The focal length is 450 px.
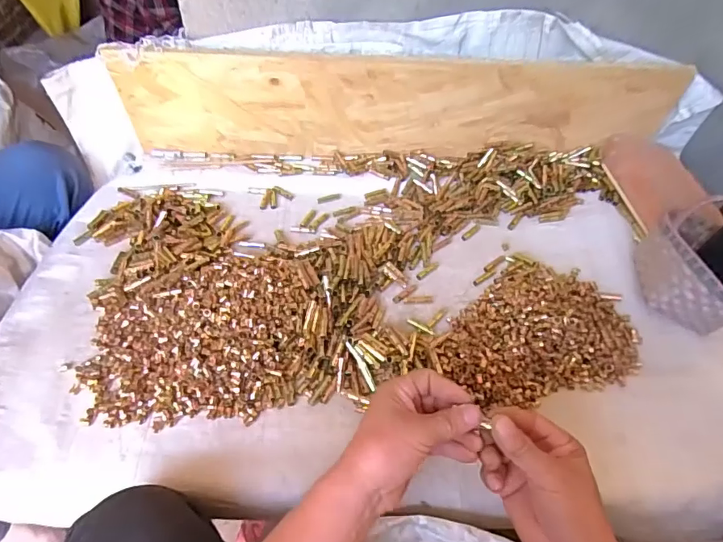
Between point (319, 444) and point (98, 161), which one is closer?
point (319, 444)

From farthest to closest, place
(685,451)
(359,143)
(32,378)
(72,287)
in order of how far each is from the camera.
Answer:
(359,143) > (72,287) > (32,378) > (685,451)

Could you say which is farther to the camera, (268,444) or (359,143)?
(359,143)

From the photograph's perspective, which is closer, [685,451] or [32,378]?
[685,451]

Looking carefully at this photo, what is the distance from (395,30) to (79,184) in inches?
23.23

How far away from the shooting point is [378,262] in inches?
26.09

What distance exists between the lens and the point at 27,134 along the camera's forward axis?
0.961 metres

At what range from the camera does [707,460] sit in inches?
19.22

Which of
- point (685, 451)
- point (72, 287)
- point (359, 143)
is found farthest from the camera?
point (359, 143)

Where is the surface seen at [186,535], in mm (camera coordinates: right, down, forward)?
(-148, 223, 384)

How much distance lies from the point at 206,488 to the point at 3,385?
291 mm

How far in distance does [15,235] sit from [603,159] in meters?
0.983

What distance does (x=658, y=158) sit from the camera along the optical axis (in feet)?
2.517

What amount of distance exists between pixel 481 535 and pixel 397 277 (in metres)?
0.332

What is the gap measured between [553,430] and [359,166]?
1.793 ft

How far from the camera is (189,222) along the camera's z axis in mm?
714

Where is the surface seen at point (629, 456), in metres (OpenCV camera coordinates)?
(0.289, 0.200, 0.489)

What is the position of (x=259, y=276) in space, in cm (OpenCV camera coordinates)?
(-13.5, 0.7, 60.0)

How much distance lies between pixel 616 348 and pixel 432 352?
22.7 centimetres

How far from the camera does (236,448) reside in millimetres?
498

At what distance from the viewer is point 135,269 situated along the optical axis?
0.636 m

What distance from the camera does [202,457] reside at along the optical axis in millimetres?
489

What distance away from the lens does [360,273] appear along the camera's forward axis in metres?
0.641
